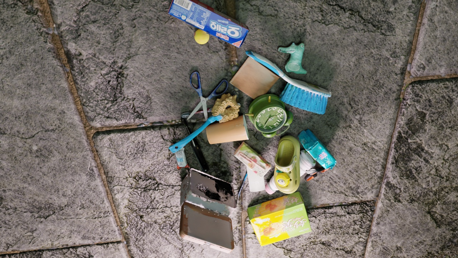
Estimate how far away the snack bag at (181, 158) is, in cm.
108.1
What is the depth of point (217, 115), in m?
0.950
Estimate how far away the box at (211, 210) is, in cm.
105.6
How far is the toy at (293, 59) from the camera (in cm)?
93.7
